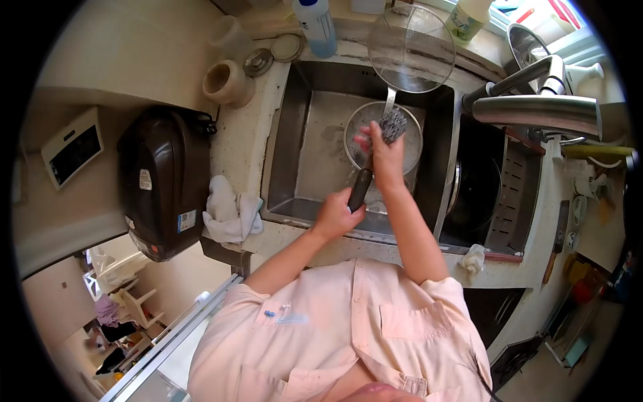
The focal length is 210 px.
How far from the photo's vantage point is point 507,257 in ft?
1.36

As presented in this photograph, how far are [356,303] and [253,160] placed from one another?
385 millimetres

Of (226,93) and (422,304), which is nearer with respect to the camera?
(422,304)

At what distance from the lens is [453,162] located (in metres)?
0.41

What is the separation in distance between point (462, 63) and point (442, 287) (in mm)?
494

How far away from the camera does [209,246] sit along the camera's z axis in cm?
70.1

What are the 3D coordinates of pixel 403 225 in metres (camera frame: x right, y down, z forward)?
(0.127, 0.033, 0.316)

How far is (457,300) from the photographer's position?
24.7 cm

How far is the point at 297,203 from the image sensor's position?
70.4 centimetres

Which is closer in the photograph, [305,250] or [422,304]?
[422,304]

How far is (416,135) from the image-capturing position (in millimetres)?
535

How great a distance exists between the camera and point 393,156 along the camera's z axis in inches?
12.25

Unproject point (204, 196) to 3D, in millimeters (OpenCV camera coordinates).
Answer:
(-295, -21, 437)

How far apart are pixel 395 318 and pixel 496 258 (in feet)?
1.41

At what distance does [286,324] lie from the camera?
0.23 metres

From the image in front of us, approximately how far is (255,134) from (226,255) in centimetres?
52.8

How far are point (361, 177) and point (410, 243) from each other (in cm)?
14.2

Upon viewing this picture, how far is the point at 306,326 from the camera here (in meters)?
0.23

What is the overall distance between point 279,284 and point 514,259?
673mm

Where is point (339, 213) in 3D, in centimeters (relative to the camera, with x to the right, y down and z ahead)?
(2.4, 1.5, 36.0)
